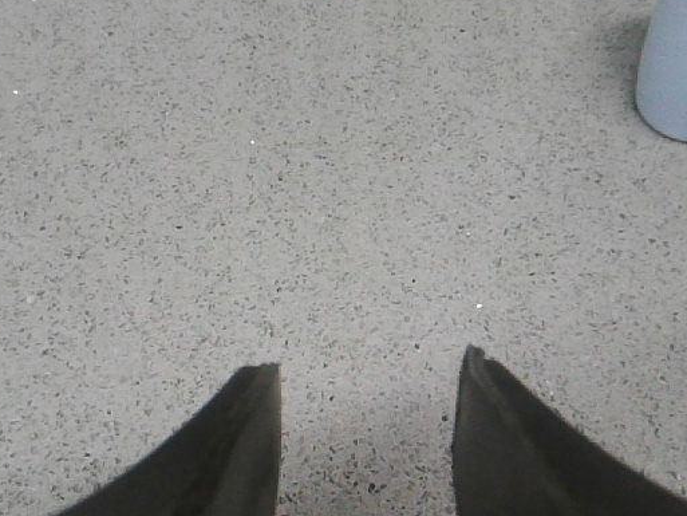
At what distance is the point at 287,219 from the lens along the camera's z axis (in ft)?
1.057

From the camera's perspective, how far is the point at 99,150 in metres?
0.346

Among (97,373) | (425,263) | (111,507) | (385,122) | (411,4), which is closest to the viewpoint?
(111,507)

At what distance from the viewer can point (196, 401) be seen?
0.279 meters

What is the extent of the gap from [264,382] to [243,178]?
0.236m

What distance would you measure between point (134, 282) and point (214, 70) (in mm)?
135

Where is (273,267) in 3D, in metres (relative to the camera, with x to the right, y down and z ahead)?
(-0.033, 0.004, 0.309)

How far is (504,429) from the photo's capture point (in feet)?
0.301

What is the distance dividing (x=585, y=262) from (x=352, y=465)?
0.468ft

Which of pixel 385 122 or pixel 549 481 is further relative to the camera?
pixel 385 122

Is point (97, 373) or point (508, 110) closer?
point (97, 373)

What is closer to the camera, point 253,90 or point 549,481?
point 549,481

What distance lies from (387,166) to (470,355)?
22.8 centimetres

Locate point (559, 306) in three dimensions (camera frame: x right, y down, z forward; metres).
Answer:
(0.098, 0.022, 0.295)

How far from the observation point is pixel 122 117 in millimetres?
357

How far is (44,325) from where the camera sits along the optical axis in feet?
0.980

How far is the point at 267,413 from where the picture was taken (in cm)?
10.8

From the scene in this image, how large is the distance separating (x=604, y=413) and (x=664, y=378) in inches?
1.26

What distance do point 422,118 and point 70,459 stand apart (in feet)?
0.760

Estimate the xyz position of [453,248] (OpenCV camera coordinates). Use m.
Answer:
(0.052, -0.004, 0.311)

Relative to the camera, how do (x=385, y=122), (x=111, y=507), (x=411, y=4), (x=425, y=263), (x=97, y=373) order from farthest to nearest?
(x=411, y=4) > (x=385, y=122) > (x=425, y=263) > (x=97, y=373) > (x=111, y=507)

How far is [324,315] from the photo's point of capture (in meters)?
0.296

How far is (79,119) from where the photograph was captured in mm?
357
